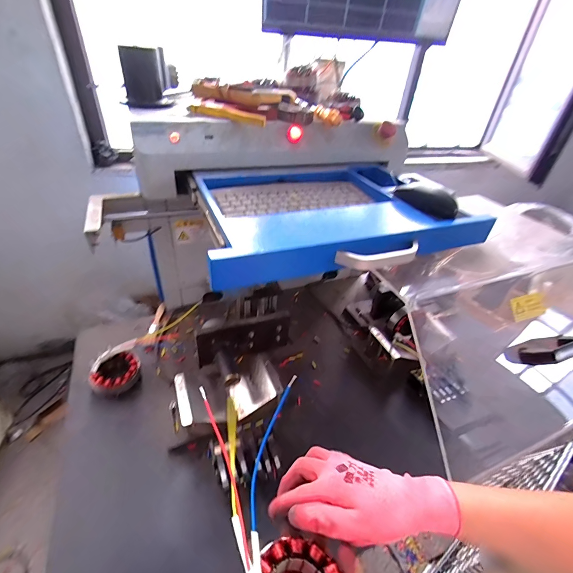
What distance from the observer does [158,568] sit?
419 millimetres

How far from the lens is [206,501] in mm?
487

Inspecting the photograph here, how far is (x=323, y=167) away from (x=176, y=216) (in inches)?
13.03

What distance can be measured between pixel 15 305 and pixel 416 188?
5.956ft

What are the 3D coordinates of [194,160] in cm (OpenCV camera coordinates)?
(-17.0, -23.3, 58.4)

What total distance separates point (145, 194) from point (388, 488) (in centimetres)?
58.0

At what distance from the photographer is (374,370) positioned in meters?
0.699

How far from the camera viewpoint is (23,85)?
3.381ft

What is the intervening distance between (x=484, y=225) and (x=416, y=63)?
1.117 m

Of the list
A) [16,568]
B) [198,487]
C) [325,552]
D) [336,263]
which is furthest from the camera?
[16,568]

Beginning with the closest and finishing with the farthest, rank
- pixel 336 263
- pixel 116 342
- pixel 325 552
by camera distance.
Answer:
pixel 325 552
pixel 336 263
pixel 116 342

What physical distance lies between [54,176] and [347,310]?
123.3cm

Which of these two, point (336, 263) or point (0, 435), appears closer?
point (336, 263)

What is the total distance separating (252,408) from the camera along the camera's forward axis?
0.572 metres

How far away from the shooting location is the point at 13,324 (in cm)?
152.8

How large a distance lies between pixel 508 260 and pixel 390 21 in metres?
1.151

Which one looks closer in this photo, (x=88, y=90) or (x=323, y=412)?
(x=323, y=412)

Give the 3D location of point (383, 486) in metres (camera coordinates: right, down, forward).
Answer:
(0.094, 0.193, 0.304)

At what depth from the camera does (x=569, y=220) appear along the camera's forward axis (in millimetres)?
1516

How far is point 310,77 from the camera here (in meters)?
0.806

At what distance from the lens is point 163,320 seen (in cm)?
77.8

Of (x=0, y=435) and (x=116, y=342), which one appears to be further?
(x=0, y=435)

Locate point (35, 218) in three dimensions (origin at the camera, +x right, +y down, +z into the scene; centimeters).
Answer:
(-103.2, -27.8, 129.2)
